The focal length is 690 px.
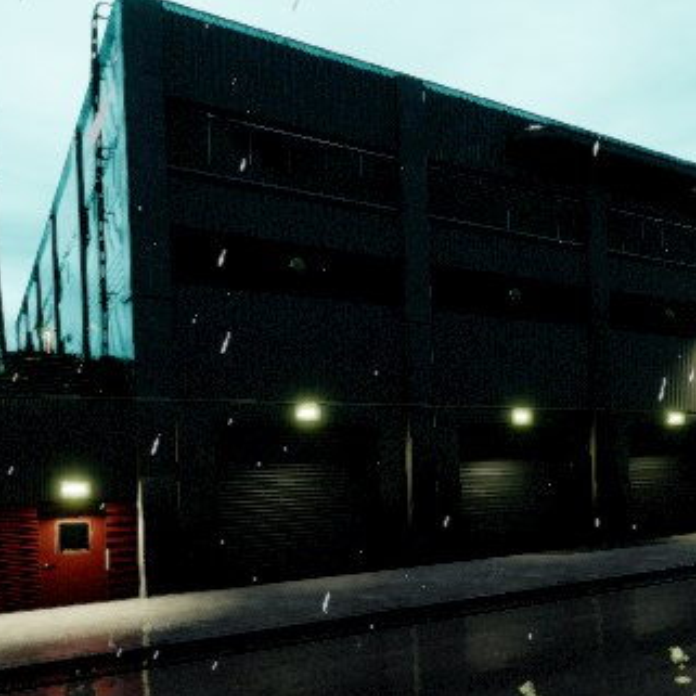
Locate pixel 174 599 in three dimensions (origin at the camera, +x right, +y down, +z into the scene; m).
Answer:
(-4.18, 6.06, 15.99)

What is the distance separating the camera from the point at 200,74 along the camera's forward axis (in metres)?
19.9

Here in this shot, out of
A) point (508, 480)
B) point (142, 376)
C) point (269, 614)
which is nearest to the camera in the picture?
point (269, 614)

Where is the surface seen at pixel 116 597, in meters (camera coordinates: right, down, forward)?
(-5.66, 6.09, 16.25)

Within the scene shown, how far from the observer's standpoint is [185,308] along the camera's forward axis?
18.5 m

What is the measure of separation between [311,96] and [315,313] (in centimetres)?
617

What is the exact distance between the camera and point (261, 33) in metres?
20.8

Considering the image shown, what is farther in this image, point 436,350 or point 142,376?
point 436,350

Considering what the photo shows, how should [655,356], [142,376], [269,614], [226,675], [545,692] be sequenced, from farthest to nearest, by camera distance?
[655,356], [142,376], [269,614], [226,675], [545,692]

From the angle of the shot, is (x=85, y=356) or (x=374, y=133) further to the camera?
(x=85, y=356)

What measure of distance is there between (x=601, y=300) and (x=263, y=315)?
1318cm

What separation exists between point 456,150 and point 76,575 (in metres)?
17.2

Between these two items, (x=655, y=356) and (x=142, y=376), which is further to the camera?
(x=655, y=356)

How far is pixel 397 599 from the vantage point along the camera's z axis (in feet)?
48.9

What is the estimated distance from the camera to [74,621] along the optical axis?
13841 millimetres

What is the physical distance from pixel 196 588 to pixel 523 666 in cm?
978

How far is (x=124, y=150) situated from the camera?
18.5m

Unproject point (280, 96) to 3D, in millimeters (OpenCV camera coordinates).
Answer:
(-1825, -6745, 20998)

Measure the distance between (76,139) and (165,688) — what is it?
2118 centimetres

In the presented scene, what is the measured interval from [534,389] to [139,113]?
14.5 meters

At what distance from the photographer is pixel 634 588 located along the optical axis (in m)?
16.5

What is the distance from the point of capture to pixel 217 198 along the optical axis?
64.0 feet

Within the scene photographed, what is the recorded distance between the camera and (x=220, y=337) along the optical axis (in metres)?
18.8
